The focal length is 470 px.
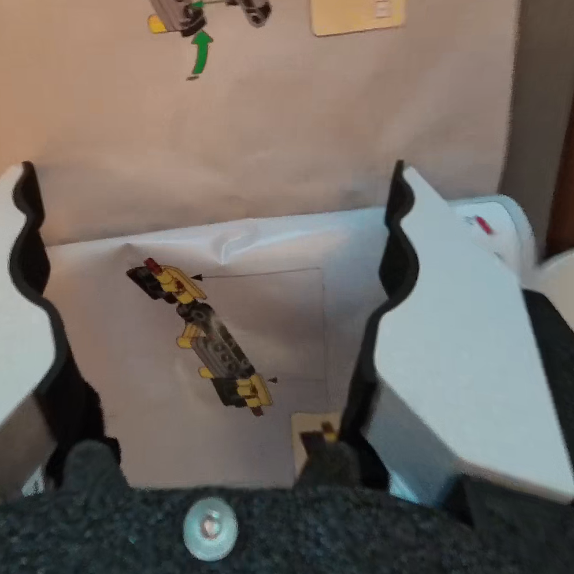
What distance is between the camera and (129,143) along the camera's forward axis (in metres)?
0.129

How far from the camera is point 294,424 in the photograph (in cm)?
19.3

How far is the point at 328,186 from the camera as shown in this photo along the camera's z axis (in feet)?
0.484

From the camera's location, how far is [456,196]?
168 millimetres

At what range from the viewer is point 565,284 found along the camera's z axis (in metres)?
0.194

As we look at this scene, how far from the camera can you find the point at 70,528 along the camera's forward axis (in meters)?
0.052

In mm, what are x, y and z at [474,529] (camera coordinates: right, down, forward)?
(20, 26, 62)

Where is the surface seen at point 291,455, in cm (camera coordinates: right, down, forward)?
(-0.1, 6.4, 20.3)

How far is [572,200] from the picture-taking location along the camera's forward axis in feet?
0.598

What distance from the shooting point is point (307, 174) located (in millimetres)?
145

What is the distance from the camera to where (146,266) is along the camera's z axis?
0.483 ft

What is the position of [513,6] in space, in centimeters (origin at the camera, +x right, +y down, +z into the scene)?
(6.8, -8.7, 14.1)
